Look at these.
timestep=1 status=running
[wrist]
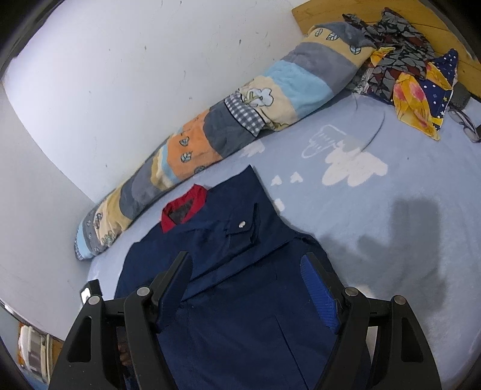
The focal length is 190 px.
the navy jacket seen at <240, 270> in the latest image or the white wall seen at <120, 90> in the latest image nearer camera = the navy jacket
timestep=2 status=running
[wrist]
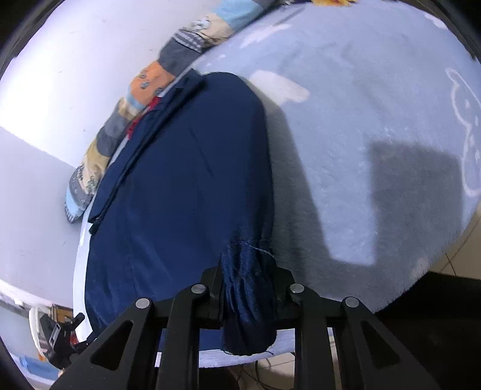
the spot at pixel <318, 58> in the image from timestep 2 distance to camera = 0.145 m
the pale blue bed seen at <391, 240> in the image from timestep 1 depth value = 0.185 m
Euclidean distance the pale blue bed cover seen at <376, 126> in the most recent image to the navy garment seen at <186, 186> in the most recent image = 0.172 m
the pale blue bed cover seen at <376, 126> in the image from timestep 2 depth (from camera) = 0.094 m
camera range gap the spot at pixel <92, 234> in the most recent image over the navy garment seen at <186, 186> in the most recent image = 0.209 m
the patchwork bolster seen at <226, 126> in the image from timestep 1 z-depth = 0.526 m
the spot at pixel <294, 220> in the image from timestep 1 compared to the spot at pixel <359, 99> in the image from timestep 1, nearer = the spot at pixel <294, 220> in the image from timestep 1
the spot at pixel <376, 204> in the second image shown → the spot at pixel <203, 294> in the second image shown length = 0.101 m
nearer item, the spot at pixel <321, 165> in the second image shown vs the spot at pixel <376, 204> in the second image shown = the spot at pixel <376, 204> in the second image shown
